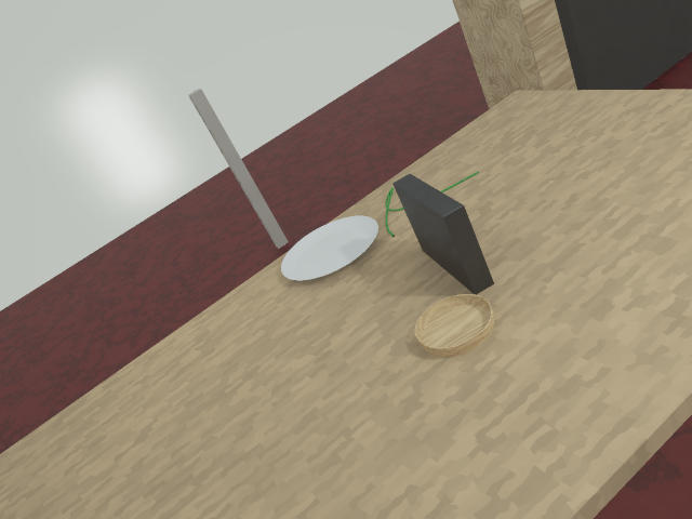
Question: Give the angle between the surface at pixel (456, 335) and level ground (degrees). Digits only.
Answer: 0

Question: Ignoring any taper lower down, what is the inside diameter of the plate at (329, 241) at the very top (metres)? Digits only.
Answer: 0.21

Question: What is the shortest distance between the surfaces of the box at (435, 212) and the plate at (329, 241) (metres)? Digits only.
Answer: 0.11

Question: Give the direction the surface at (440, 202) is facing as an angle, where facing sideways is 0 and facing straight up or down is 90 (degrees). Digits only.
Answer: 90

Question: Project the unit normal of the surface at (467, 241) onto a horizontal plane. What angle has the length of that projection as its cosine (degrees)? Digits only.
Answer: 0

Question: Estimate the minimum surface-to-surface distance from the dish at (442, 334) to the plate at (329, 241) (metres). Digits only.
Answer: 0.26

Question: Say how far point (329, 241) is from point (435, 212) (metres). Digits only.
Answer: 0.42

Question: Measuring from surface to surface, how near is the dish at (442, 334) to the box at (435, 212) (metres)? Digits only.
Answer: 0.02

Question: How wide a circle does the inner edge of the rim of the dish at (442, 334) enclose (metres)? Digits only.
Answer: 0.11

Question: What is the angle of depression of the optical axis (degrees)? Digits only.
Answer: 27

